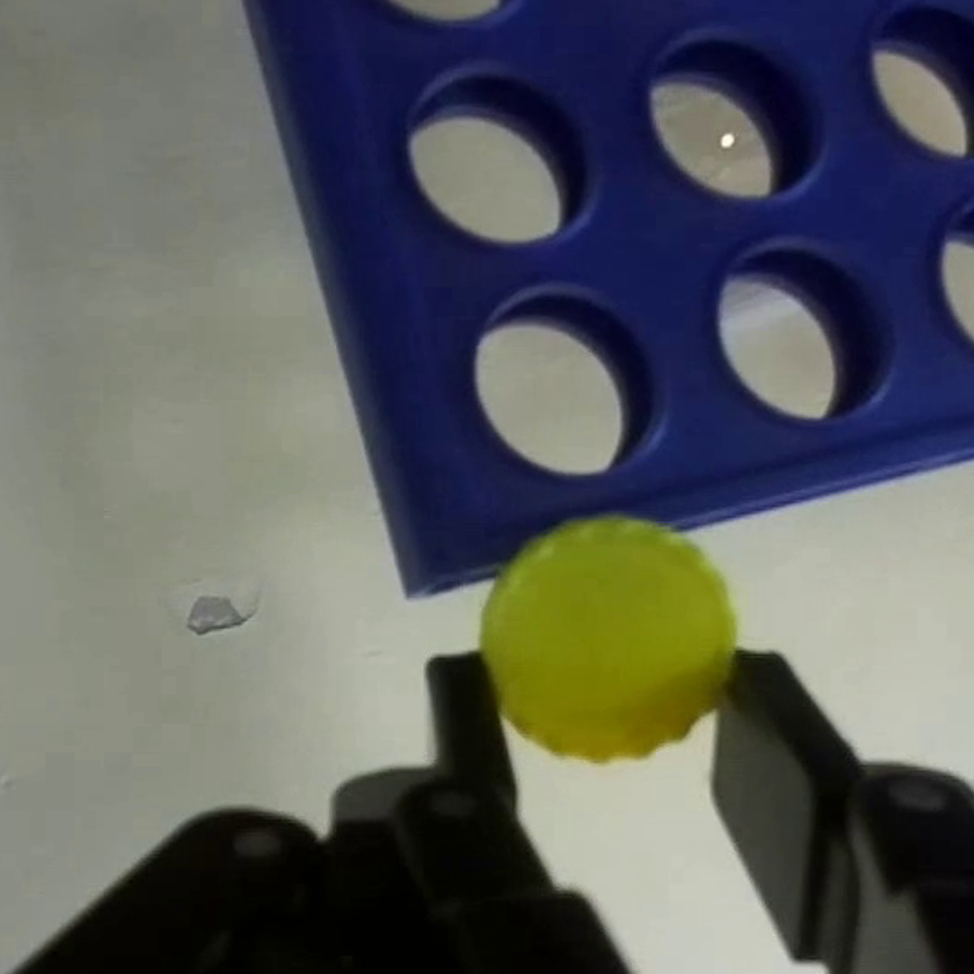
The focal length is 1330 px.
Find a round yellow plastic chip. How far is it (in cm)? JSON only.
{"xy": [611, 624], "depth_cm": 16.5}
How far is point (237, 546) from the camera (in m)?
0.320
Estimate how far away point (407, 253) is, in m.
0.164
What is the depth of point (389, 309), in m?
0.164
